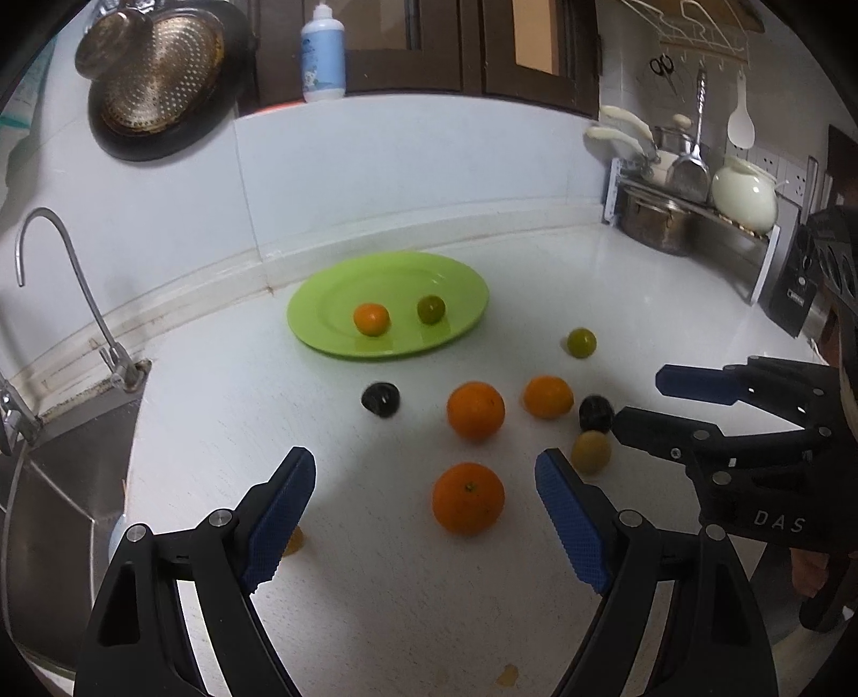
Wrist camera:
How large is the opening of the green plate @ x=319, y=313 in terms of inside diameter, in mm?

approx. 194 mm

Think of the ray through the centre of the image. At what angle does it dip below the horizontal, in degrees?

approx. 38 degrees

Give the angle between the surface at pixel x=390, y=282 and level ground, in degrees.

approx. 5 degrees

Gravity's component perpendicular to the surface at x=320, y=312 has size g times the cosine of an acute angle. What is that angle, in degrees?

approx. 24 degrees

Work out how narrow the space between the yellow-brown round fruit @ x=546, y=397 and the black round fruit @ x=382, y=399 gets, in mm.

approx. 91 mm

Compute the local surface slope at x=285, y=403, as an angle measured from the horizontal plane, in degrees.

approx. 0 degrees

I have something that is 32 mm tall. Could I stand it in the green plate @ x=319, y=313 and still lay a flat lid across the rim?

nope

